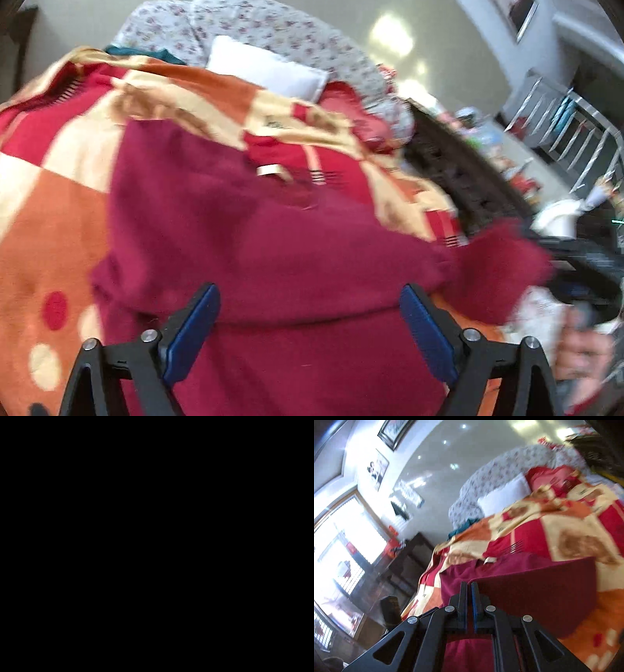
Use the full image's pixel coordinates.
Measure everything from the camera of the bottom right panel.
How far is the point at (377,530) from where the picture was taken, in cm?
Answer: 214 centimetres.
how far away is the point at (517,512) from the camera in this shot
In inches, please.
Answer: 18 inches.
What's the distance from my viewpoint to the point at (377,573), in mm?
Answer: 1964 millimetres.
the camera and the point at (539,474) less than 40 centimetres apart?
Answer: No.
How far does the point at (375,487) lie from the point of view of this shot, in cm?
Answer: 152 centimetres.
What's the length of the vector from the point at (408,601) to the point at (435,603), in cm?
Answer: 229 centimetres.
